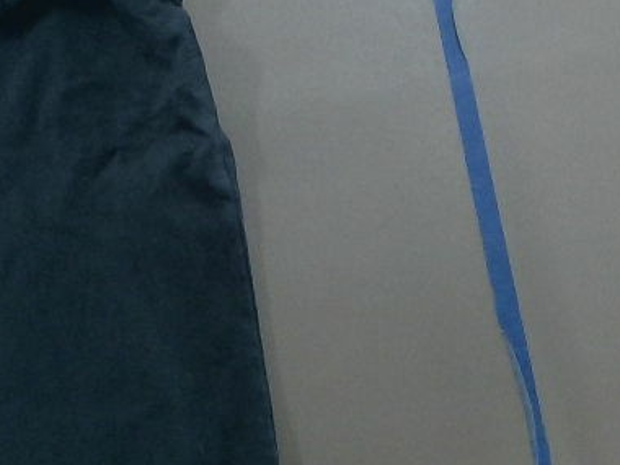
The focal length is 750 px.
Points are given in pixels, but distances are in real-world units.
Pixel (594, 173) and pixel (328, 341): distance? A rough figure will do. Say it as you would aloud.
thirteen centimetres
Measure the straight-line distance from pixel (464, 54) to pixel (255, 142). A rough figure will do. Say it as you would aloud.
ten centimetres
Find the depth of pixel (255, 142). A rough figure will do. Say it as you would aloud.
thirty-five centimetres
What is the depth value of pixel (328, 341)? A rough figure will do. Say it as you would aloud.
thirty-two centimetres
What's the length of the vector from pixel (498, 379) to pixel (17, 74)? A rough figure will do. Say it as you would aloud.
twenty-six centimetres
